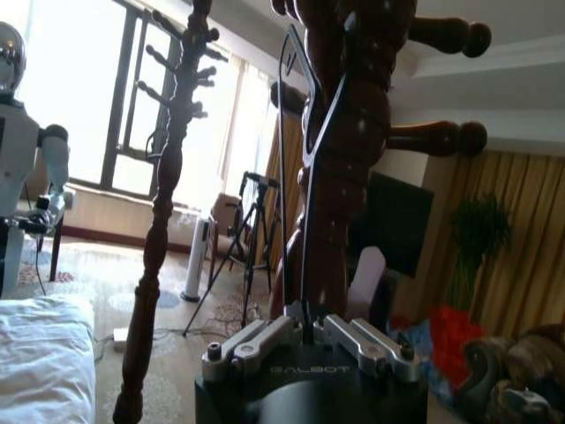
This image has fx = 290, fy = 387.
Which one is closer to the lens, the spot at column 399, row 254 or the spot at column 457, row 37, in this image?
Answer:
Of the spot at column 399, row 254 and the spot at column 457, row 37, nearest the camera position is the spot at column 457, row 37.
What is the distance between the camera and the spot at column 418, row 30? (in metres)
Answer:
The spot at column 418, row 30 appears at a camera distance of 0.33 m.
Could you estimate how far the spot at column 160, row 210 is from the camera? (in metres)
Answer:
The spot at column 160, row 210 sits 1.02 m from the camera.
